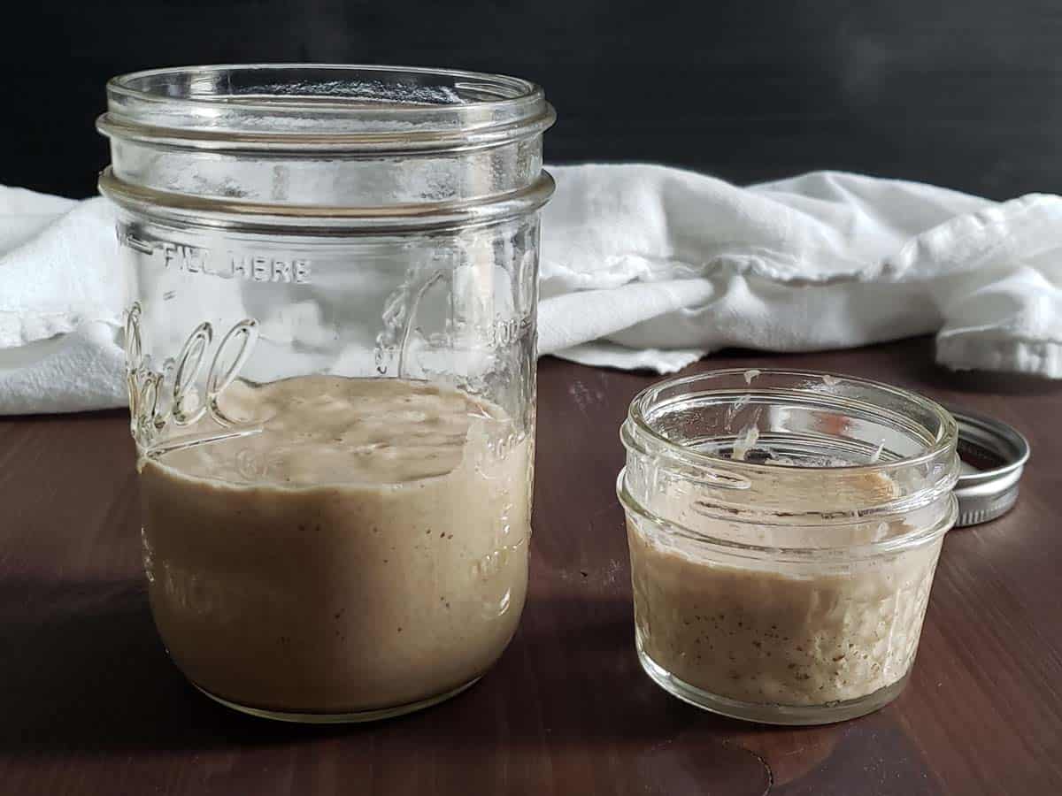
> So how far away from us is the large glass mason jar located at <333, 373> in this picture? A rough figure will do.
40 centimeters
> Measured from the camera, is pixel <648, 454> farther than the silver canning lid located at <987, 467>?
nope
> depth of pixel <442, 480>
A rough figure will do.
37 centimeters
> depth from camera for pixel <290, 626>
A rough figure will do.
37 centimeters
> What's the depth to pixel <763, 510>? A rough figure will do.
37 centimeters
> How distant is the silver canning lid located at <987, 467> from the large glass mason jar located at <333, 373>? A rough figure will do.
19 centimeters
